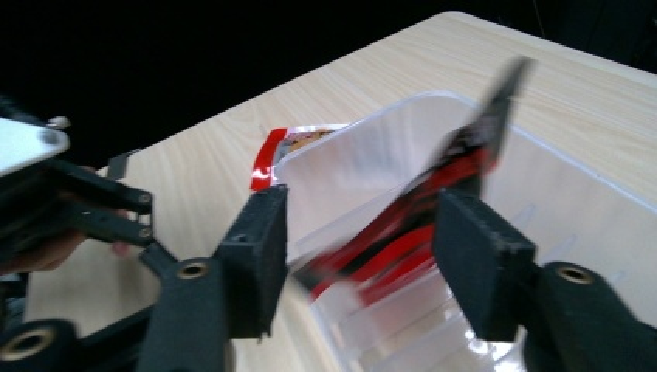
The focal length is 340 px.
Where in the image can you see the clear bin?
(589, 202)

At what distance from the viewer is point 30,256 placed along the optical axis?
203 millimetres

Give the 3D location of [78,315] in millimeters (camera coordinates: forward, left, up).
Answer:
(263, 197, -102)

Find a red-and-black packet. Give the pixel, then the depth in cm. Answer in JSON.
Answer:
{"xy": [419, 225], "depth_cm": 15.3}

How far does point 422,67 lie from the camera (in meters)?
0.415

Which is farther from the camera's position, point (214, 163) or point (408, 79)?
point (408, 79)

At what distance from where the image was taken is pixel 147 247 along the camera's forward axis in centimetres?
19.9

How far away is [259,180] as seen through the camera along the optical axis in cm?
32.4

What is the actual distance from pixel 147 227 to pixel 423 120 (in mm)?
191

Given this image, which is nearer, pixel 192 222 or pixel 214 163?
pixel 192 222

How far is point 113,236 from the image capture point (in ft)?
0.638

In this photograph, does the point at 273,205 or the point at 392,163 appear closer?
the point at 273,205

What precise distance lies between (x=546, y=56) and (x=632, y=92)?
3.78 inches

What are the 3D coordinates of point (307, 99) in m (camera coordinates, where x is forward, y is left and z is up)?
(0.411, 0.025, 0.105)

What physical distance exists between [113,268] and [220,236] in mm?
96

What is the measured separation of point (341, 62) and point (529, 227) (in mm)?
340

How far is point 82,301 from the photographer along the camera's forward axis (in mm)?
271

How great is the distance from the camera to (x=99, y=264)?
0.295 m

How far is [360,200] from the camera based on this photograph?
9.57 inches
